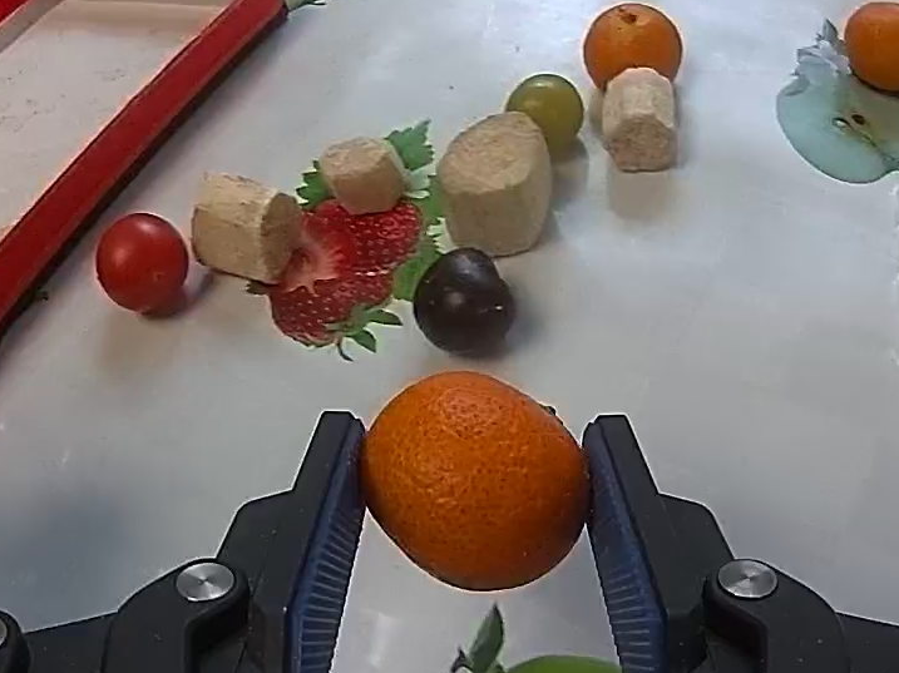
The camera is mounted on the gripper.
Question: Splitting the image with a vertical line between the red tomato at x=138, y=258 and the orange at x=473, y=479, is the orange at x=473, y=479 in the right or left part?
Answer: Right.

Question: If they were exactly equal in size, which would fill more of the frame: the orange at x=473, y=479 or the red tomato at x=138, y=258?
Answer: The orange.

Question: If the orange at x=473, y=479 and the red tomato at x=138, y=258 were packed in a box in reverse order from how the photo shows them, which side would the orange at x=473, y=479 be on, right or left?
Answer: Left.

